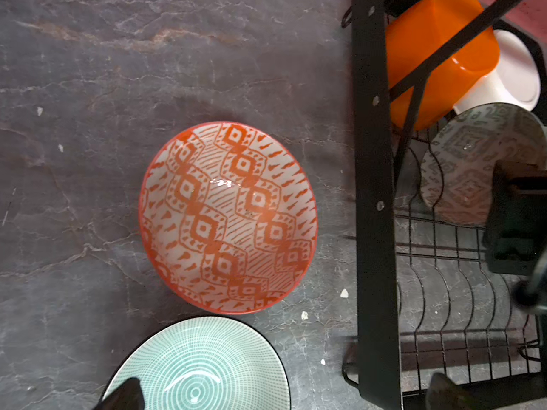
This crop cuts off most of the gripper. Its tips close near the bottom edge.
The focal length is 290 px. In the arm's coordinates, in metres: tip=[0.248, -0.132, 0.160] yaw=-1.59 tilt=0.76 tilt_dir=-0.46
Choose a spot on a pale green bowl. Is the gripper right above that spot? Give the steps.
Pale green bowl: at (208, 368)
Going straight down, the gripper lands at: (215, 339)
Offset right in the picture ≈ -0.002 m
Offset up in the picture ≈ -0.021 m
Picture right, in the arm's axes = (cos(yaw), sin(yaw)) = (cos(-1.59), sin(-1.59)) = (-0.019, -1.000)
Picture up, in the arm's axes = (-sin(yaw), cos(yaw)) = (1.000, -0.019)
Move = offset right × picture right + offset up × picture up = -0.002 × (-0.019, -1.000) + (-0.021) × (1.000, -0.019) = (-0.021, 0.002) m
New position = tip + move = (0.248, -0.132) + (-0.021, 0.002) = (0.227, -0.130) m
Length of the move = √((-0.021)² + 0.002²) = 0.021 m
Lined up (within 0.02 m)? 0.021 ≥ 0.02, so no
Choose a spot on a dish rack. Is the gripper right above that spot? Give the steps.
Dish rack: at (440, 318)
Going straight down, the gripper lands at: (215, 339)
Offset right in the picture ≈ 0.260 m
Offset up in the picture ≈ 0.003 m
Picture right, in the arm's axes = (cos(yaw), sin(yaw)) = (cos(-1.59), sin(-1.59)) = (-0.019, -1.000)
Picture up, in the arm's axes = (-sin(yaw), cos(yaw)) = (1.000, -0.019)
Move = offset right × picture right + offset up × picture up = 0.260 × (-0.019, -1.000) + 0.003 × (1.000, -0.019) = (-0.002, -0.260) m
New position = tip + move = (0.248, -0.132) + (-0.002, -0.260) = (0.246, -0.392) m
Length of the move = √((-0.002)² + (-0.260)²) = 0.260 m
Lined up (within 0.02 m)? 0.260 ≥ 0.02, so no
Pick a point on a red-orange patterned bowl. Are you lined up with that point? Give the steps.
Red-orange patterned bowl: at (227, 207)
Going straight down, the gripper lands at: (215, 339)
Offset right in the picture ≈ 0.005 m
Offset up in the picture ≈ 0.093 m
Picture right, in the arm's axes = (cos(yaw), sin(yaw)) = (cos(-1.59), sin(-1.59)) = (-0.019, -1.000)
Picture up, in the arm's axes = (-sin(yaw), cos(yaw)) = (1.000, -0.019)
Move = offset right × picture right + offset up × picture up = 0.005 × (-0.019, -1.000) + 0.093 × (1.000, -0.019) = (0.093, -0.007) m
New position = tip + move = (0.248, -0.132) + (0.093, -0.007) = (0.341, -0.139) m
Length of the move = √(0.093² + (-0.007)²) = 0.093 m
Lined up (within 0.02 m)? 0.093 ≥ 0.02, so no
